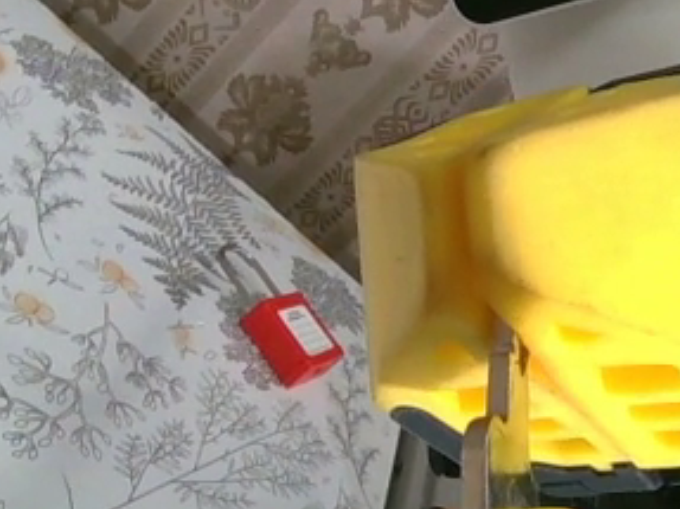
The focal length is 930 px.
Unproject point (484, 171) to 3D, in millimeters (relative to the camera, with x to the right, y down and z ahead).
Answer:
(14, -8, 87)

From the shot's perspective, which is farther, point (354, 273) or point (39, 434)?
point (354, 273)

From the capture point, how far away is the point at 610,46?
0.170 metres

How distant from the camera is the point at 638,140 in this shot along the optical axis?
0.091 metres

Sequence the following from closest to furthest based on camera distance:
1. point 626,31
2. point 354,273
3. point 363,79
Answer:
point 626,31 < point 363,79 < point 354,273

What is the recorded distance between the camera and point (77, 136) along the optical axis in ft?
1.710

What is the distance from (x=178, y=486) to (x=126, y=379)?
5.4 cm

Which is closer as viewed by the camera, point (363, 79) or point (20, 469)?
point (20, 469)

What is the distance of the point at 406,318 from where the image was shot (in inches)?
3.76

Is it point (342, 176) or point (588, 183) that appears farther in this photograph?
point (342, 176)

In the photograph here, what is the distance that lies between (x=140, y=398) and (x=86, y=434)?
1.46 inches

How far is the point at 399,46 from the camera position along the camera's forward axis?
2.022 ft

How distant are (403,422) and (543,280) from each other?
3.6 centimetres

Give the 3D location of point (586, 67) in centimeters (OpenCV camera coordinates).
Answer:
(4.7, -3.6, 17.1)

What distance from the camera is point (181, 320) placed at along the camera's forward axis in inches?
18.70

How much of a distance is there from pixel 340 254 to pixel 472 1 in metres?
0.518

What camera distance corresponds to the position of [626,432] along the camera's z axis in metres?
0.110

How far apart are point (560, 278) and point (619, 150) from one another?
0.015m

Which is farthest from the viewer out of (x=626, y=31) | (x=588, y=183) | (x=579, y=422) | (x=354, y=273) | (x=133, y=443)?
(x=354, y=273)

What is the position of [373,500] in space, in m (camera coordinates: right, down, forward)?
(0.018, 0.126, 0.482)

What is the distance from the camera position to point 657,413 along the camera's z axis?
10.5cm

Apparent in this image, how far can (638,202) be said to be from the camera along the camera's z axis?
9.0cm

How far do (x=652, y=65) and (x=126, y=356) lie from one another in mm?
315
